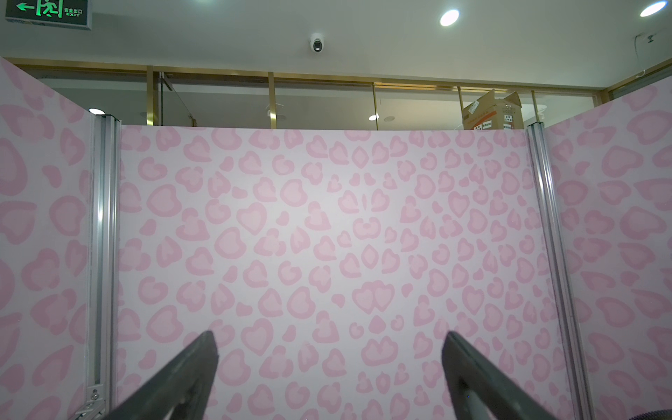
How distant is the spot at (511, 45) from the spot at (480, 371) (centimeters)?
289.5
The spot at (340, 178): more than 100 centimeters from the lens or not?
no
Checking: how far is the spot at (340, 212) from my camera right now (centimeters)?
64.1
For this image, determine the depth of the spot at (127, 398). Give it in centimeters.
6.3
Please tell me the depth of the spot at (511, 45) as seen from the camera. Give it in centimeters.
205.9
At what distance from the camera does the spot at (480, 371) appear (centimeters)?
7.1
Compute the depth of the spot at (433, 206) in camera coordinates. Give it in centimeters.
69.9
How far back from the lens is the spot at (200, 66) (centimeters)?
197.0
